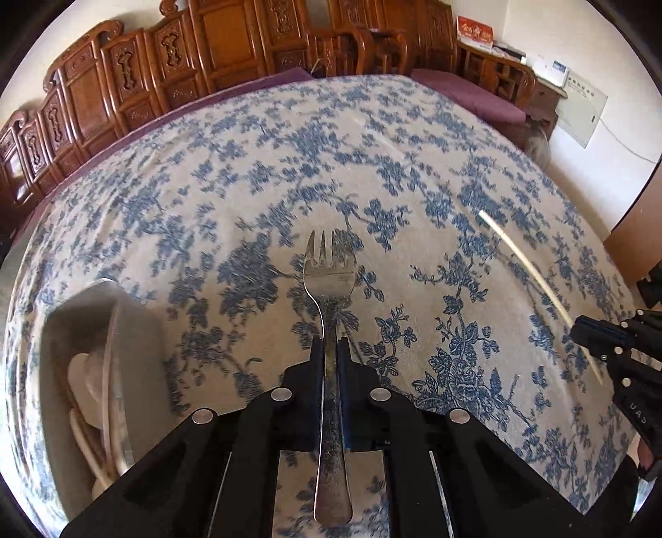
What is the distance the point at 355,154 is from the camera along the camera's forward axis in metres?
0.256

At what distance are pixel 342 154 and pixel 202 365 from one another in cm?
24.6

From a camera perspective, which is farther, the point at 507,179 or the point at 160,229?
the point at 507,179

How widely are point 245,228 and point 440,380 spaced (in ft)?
0.624

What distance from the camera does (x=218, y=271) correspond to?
0.611ft

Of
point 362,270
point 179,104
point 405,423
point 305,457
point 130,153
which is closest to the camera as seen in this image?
point 405,423

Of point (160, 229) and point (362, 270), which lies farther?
point (160, 229)

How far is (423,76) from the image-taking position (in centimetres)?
73.2

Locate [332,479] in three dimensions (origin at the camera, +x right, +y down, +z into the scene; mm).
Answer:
(1, 113, 114)

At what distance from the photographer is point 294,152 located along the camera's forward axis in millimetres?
264

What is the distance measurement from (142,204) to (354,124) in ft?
0.967

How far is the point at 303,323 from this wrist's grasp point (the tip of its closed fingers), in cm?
3.8

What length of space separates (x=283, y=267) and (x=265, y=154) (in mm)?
164

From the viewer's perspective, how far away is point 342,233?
200 millimetres

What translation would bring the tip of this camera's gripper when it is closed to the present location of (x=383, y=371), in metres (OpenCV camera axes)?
(0.033, 0.020, 0.016)

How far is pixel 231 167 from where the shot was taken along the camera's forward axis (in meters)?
0.257

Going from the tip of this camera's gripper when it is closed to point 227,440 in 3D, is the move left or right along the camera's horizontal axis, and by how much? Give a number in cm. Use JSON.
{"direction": "left", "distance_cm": 3.1}

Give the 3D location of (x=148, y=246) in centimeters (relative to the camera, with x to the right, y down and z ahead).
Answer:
(-18.2, -3.6, 20.5)

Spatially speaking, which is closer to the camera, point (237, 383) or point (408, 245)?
point (237, 383)

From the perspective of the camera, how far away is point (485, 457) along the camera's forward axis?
4.9cm

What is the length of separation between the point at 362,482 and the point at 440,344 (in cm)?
10.0

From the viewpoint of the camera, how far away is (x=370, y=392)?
84 millimetres

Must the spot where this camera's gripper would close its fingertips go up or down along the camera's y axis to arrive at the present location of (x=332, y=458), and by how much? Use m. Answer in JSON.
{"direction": "down", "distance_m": 0.066}

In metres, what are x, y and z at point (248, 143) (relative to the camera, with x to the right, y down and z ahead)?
(-0.106, -0.179, 0.283)

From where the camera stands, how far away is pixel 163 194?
0.245 metres

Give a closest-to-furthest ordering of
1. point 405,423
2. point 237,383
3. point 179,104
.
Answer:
point 405,423 < point 237,383 < point 179,104

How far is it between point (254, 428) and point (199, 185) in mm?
269
